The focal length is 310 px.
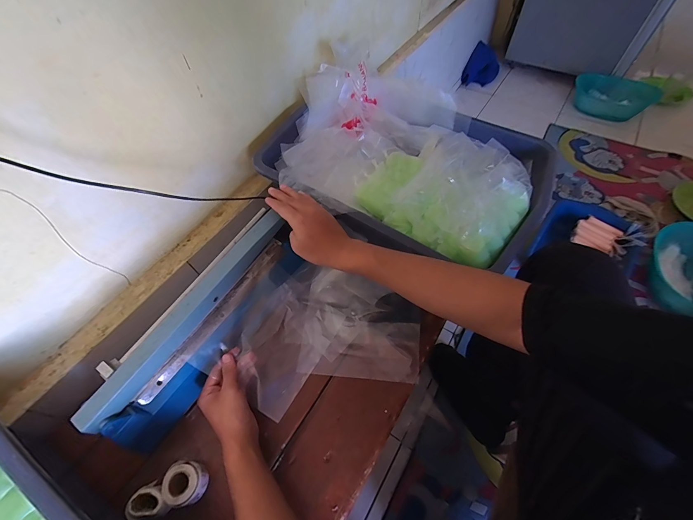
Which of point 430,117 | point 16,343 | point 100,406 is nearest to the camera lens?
point 100,406

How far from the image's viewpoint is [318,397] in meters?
0.483

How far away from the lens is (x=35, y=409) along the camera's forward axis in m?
0.450

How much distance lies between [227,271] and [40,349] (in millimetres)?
307

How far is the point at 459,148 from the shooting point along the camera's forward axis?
0.521 m

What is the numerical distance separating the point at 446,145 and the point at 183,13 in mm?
444

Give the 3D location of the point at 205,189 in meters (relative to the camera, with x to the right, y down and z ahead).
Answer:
(-0.270, -0.134, 0.586)

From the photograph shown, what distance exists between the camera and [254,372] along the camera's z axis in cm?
47.8

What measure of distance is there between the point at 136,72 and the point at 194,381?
1.467 feet

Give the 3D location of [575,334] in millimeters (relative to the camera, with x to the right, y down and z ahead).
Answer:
(229, 74, 307)

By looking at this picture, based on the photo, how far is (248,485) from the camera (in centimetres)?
35.8

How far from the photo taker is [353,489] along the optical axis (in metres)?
0.418

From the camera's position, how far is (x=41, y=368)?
1.545 feet

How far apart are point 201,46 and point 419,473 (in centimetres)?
88.6

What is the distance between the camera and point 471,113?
1.470m

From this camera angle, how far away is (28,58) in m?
0.335

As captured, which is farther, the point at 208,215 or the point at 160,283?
the point at 208,215

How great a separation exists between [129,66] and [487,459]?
94.3 centimetres

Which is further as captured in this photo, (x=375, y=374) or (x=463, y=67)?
(x=463, y=67)

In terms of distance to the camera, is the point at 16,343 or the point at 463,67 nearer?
the point at 16,343

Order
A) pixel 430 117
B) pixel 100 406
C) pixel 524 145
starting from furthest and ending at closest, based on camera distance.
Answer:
pixel 430 117 → pixel 524 145 → pixel 100 406

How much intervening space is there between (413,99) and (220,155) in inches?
16.19

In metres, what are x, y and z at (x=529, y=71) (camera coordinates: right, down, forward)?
(0.866, -0.891, 1.447)
